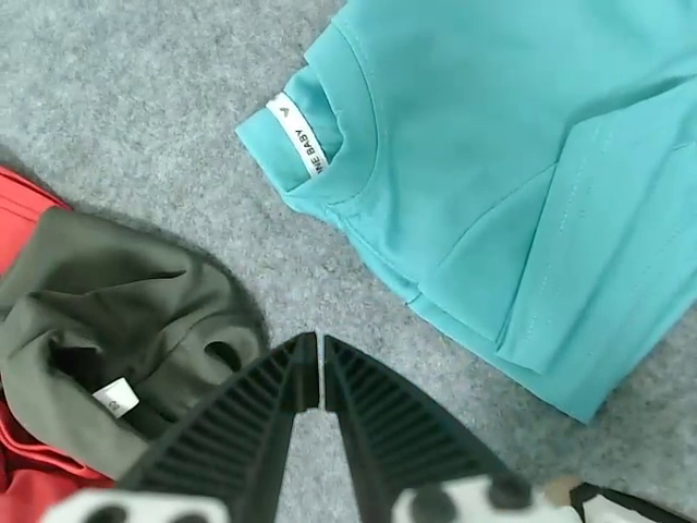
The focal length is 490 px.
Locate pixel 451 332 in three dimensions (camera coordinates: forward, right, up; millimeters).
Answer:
(240, 51, -34)

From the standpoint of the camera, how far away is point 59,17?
0.272 meters

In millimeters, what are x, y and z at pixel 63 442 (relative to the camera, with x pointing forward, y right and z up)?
(212, -122, -78)

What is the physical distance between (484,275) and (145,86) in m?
0.203

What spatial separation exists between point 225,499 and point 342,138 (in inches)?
6.74

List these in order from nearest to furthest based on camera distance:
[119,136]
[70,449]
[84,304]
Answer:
[70,449] < [84,304] < [119,136]

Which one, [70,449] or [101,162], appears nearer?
[70,449]

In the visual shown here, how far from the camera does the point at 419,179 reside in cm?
22.9

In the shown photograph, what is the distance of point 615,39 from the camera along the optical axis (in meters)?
0.217

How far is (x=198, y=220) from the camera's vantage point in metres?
0.264

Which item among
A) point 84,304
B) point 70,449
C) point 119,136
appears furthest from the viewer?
point 119,136

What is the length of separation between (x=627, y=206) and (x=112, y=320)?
0.247 metres

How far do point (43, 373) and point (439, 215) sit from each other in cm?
18.0

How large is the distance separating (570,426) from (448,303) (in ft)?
0.266

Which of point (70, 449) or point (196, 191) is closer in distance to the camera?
point (70, 449)

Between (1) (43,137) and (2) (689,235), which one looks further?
(1) (43,137)

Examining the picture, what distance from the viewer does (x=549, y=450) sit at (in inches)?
9.30

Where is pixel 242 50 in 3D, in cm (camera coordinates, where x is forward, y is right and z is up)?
(25.2, -5.3, 10.8)

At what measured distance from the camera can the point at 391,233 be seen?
230mm

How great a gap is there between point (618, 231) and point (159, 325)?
0.733 feet

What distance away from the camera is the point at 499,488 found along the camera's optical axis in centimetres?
7.7

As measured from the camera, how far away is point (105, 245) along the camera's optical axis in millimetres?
260

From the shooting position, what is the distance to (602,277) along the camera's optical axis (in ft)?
0.741
